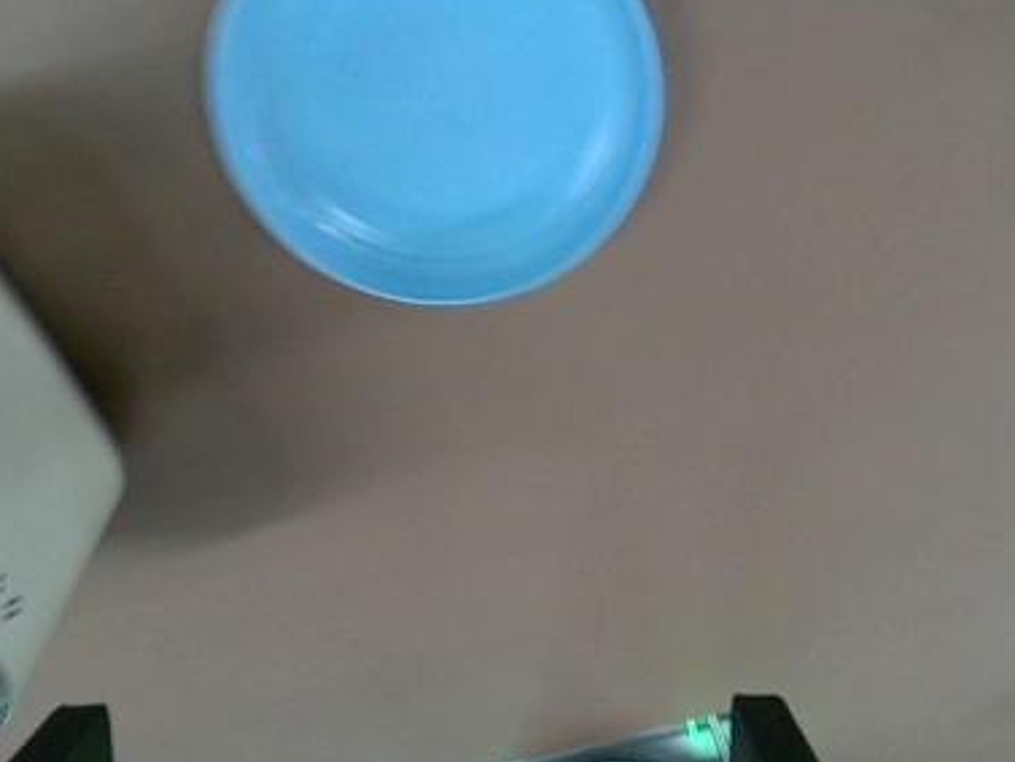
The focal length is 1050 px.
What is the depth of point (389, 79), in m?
0.47
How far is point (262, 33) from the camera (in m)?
0.46
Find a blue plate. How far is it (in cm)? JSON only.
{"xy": [437, 60], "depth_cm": 47.0}
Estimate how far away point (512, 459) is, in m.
0.59
